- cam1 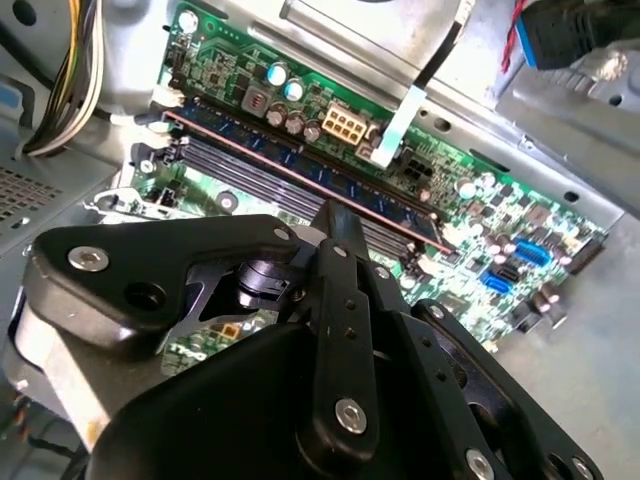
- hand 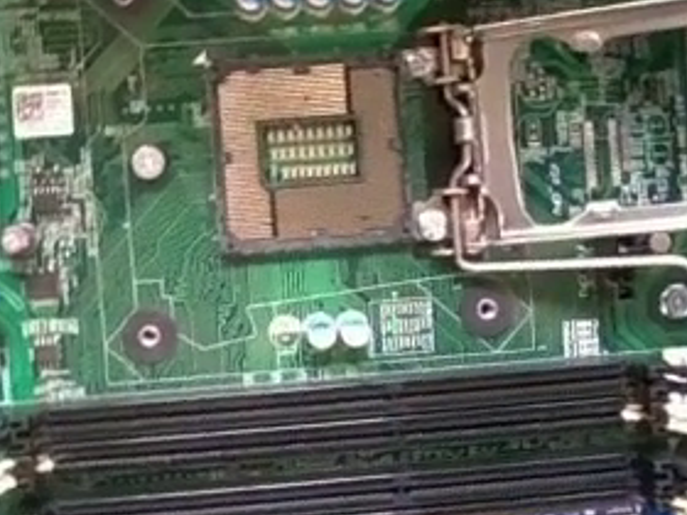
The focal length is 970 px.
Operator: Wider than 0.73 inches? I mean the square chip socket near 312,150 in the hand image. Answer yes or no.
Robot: Yes
